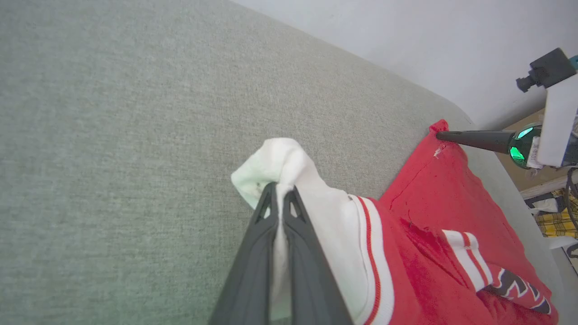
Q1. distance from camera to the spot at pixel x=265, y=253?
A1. Roughly 6.5 cm

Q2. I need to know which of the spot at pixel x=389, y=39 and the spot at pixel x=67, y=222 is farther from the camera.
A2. The spot at pixel x=389, y=39

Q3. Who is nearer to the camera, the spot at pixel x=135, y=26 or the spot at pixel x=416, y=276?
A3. The spot at pixel x=416, y=276

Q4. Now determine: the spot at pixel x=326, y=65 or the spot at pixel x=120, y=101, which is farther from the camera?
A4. The spot at pixel x=326, y=65

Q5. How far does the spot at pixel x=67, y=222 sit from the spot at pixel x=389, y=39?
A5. Roughly 63.5 cm

